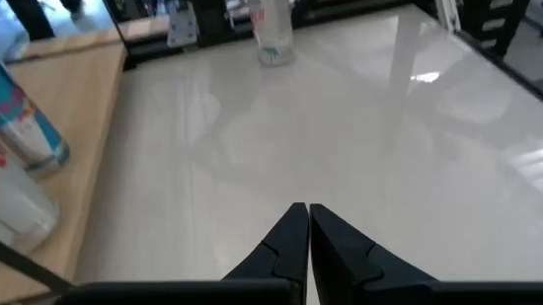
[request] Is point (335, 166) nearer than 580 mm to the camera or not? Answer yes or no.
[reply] Yes.
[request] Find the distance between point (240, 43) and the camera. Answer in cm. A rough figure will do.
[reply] I'd say 56 cm.
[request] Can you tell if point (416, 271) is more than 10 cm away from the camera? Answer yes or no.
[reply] No.
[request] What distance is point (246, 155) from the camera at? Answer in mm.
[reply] I'd say 372 mm.
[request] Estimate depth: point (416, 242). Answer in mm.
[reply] 277 mm.
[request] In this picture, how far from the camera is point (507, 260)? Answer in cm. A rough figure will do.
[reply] Roughly 26 cm from the viewpoint.
